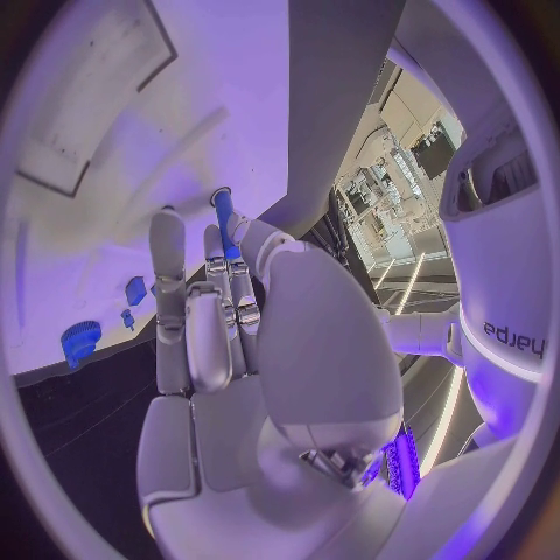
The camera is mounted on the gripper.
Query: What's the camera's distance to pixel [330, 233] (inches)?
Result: 27.4
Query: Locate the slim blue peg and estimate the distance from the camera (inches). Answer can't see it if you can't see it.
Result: [222, 212], 4.8 inches
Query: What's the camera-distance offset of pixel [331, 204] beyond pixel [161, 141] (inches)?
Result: 20.9
